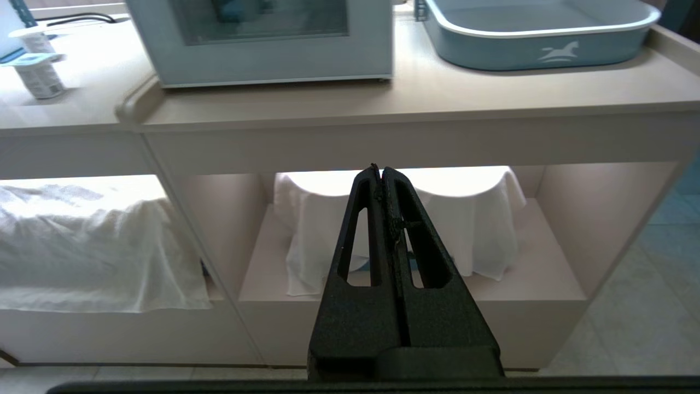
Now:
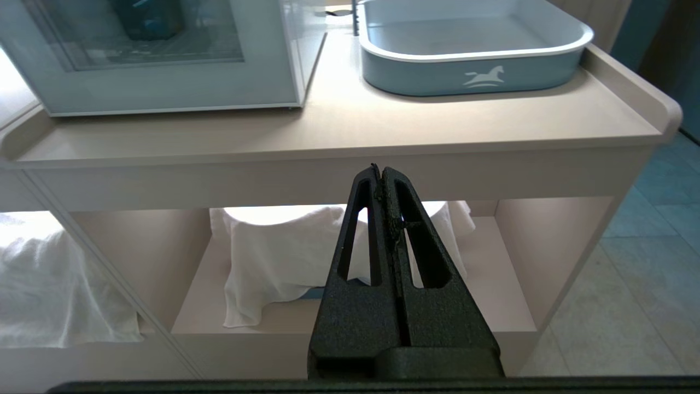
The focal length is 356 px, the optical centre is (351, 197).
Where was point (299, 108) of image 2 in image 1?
[389, 80]
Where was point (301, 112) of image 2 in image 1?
[390, 83]
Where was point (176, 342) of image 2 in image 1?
[241, 310]
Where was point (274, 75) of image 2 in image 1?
[373, 48]
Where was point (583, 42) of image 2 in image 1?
[651, 20]
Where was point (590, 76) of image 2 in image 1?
[655, 53]
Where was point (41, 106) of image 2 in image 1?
[157, 78]
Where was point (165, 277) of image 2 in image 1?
[234, 248]
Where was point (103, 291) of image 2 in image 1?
[176, 260]
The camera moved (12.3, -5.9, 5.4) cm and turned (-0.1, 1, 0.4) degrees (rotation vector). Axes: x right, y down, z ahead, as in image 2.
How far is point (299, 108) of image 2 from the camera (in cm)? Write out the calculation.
Match in image 1: (389, 80)
Lens distortion: small
With the camera's turn undone = (389, 80) rotated by (0.1, -1, -0.4) degrees = (382, 79)
Disparity in x = 382 − 299 = 83 px
Pixels from centre = 382 − 351 = 31 px
Depth = (focal length × move right − pixels from centre × move ahead) ÷ disparity = (356 × 12.3 − 31 × 5.4) ÷ 83 = (4378.8 − 167.4) ÷ 83 = 4211.4 ÷ 83 = 50.7 cm
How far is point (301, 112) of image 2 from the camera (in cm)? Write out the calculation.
Match in image 1: (390, 83)
Lens distortion: small
With the camera's turn undone = (390, 83) rotated by (0.1, -1, -0.4) degrees = (383, 82)
Disparity in x = 383 − 301 = 82 px
Pixels from centre = 383 − 351 = 32 px
Depth = (focal length × move right − pixels from centre × move ahead) ÷ disparity = (356 × 12.3 − 32 × 5.4) ÷ 82 = (4378.8 − 172.8) ÷ 82 = 4206 ÷ 82 = 51.3 cm
